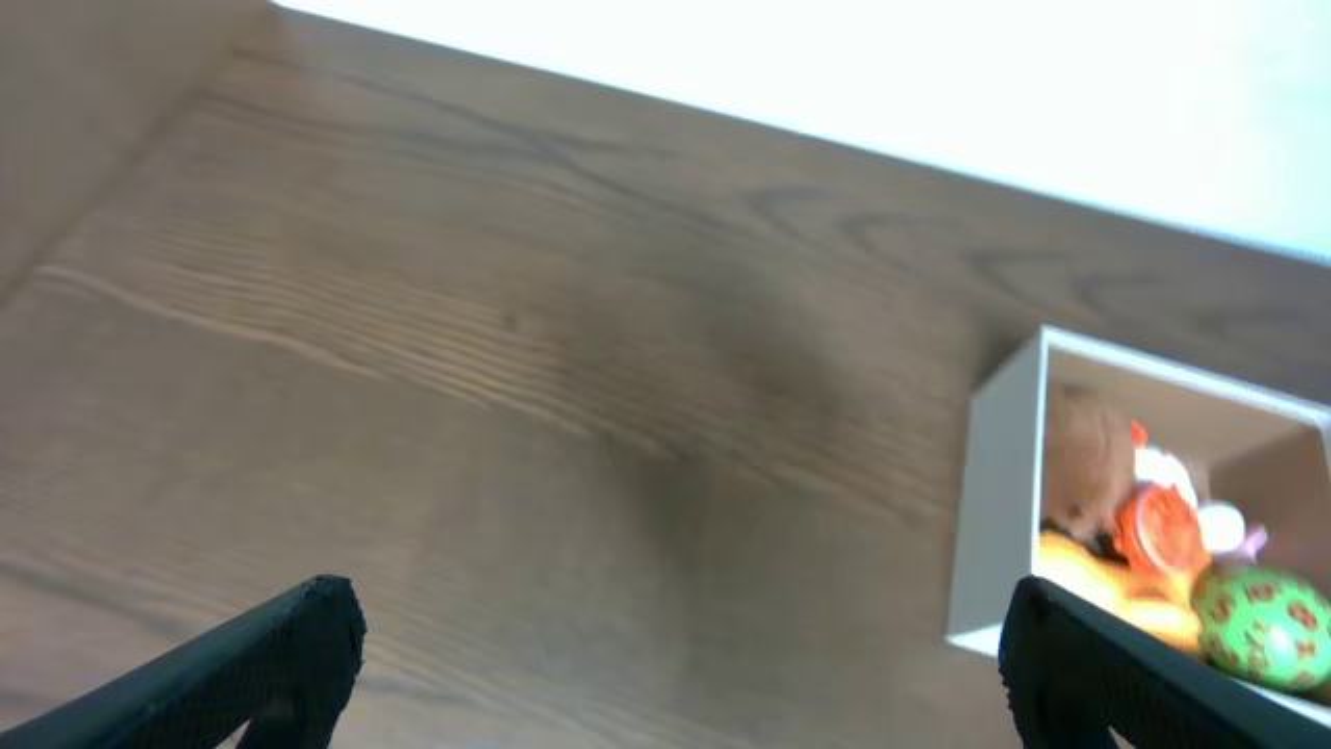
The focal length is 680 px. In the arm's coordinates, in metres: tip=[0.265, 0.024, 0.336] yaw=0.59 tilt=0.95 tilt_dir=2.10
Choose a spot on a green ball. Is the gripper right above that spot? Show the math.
Green ball: pixel (1263, 612)
Where the gripper would land: (616, 708)
Error right in the picture ≈ 0.351 m
Error up in the picture ≈ 0.046 m
Picture right, in the arm's axes = (cos(yaw), sin(yaw)) = (cos(0.59), sin(0.59)) = (0.831, 0.556)
Picture up, in the arm's axes = (-sin(yaw), cos(yaw)) = (-0.556, 0.831)
Move = error right × picture right + error up × picture up = 0.351 × (0.831, 0.556) + 0.046 × (-0.556, 0.831) = (0.266, 0.233) m
New position = tip + move = (0.265, 0.024) + (0.266, 0.233) = (0.531, 0.257) m
Distance to move = √(0.266² + 0.233²) = 0.354 m
Lined up (within 0.02 m)? 0.354 ≥ 0.02, so no
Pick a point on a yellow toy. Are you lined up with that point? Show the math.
Yellow toy: pixel (1144, 600)
Where the gripper would land: (616, 708)
Error right in the picture ≈ 0.299 m
Error up in the picture ≈ 0.055 m
Picture right, in the arm's axes = (cos(yaw), sin(yaw)) = (cos(0.59), sin(0.59)) = (0.831, 0.556)
Picture up, in the arm's axes = (-sin(yaw), cos(yaw)) = (-0.556, 0.831)
Move = error right × picture right + error up × picture up = 0.299 × (0.831, 0.556) + 0.055 × (-0.556, 0.831) = (0.218, 0.212) m
New position = tip + move = (0.265, 0.024) + (0.218, 0.212) = (0.483, 0.236) m
Distance to move = √(0.218² + 0.212²) = 0.304 m
Lined up (within 0.02 m)? 0.304 ≥ 0.02, so no
